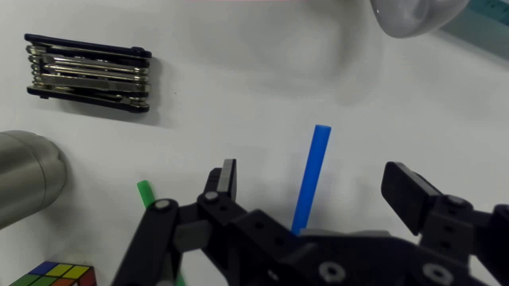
Given that the thin green straw won't move, must the brushed-steel cylindrical bottle go left or right to reach it?
Right
Taking the black-and-silver folding multi-tool as the starting point, is the brushed-steel cylindrical bottle up or down in the frame?
Down
Looking from the black-and-silver folding multi-tool in the image, is the thin green straw up or down?
Down
